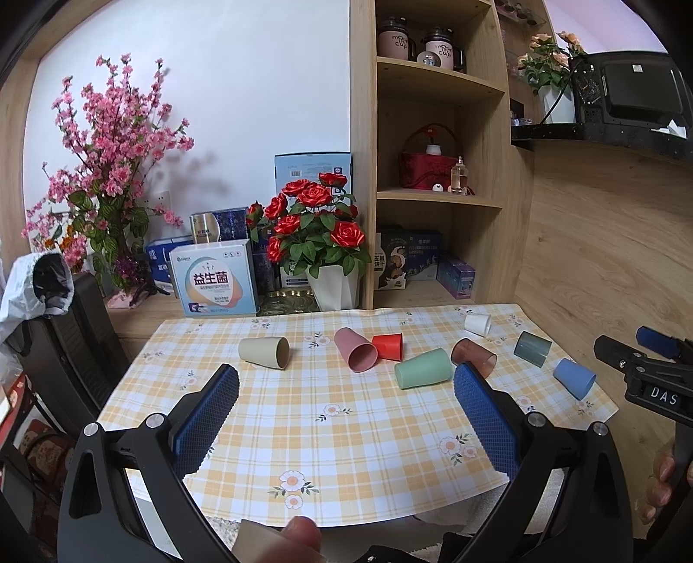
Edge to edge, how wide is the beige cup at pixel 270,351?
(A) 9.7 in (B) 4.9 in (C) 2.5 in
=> (C)
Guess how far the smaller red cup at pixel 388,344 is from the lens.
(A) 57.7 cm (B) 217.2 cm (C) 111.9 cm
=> (A)
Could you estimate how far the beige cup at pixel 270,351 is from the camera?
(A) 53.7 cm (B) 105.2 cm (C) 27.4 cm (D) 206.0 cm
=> (A)
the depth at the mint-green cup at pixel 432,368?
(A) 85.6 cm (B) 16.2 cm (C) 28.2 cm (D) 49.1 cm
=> (D)
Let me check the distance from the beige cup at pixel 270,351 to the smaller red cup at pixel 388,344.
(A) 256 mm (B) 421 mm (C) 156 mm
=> (A)
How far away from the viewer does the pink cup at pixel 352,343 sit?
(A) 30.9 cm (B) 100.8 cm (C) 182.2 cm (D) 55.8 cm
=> (D)
